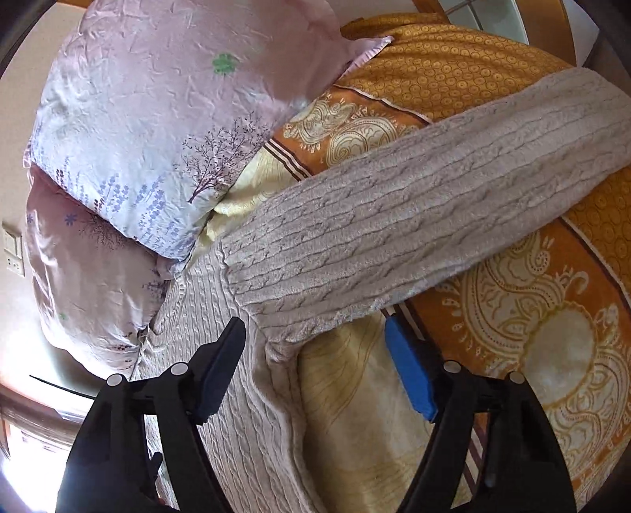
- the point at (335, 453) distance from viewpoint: 4.1 in.
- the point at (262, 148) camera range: 10.1 in.
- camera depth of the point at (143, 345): 16.9 in.
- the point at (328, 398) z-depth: 4.9 in.
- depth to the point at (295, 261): 6.6 in.
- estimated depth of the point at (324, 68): 8.9 in.
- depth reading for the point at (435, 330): 3.9 in.
